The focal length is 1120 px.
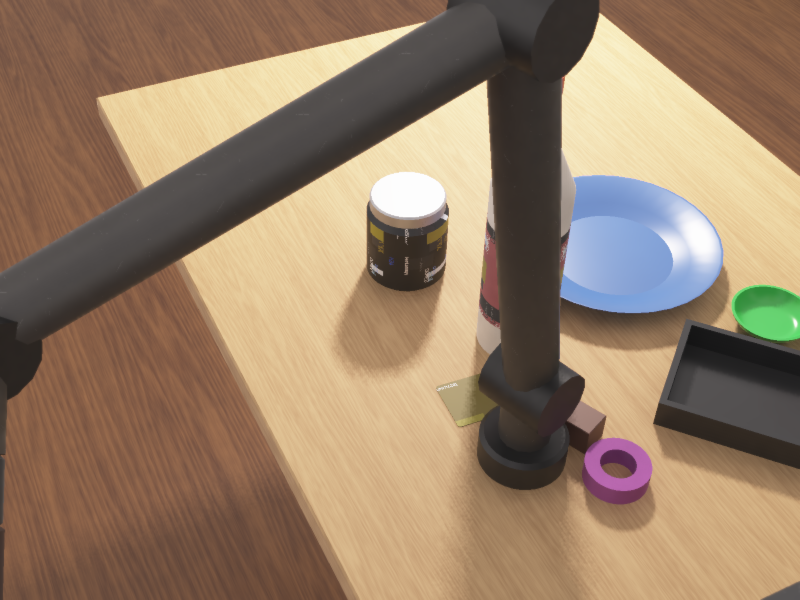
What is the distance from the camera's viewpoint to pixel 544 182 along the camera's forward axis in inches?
28.73

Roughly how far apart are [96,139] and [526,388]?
6.713 feet

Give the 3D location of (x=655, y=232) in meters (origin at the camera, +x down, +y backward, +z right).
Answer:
(-0.074, -1.229, 0.281)

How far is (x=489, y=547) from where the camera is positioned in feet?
3.053

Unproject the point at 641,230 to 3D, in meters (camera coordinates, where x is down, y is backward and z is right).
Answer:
(-0.076, -1.231, 0.266)

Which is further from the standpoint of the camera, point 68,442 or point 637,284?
point 68,442

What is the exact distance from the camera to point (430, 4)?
3.228 meters

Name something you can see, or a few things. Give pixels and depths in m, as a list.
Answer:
- plate [637, 247]: 1.210 m

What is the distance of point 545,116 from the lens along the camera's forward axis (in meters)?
0.687

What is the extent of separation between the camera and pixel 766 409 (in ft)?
3.425

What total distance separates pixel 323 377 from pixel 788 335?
0.464 metres

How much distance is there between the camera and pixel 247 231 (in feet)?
4.016

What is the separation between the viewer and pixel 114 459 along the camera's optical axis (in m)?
1.997

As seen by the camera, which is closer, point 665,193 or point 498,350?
point 498,350

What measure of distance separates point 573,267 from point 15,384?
0.664 m

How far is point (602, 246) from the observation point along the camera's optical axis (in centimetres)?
121.0

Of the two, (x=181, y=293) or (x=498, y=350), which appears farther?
(x=181, y=293)

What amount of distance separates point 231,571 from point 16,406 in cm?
56.2
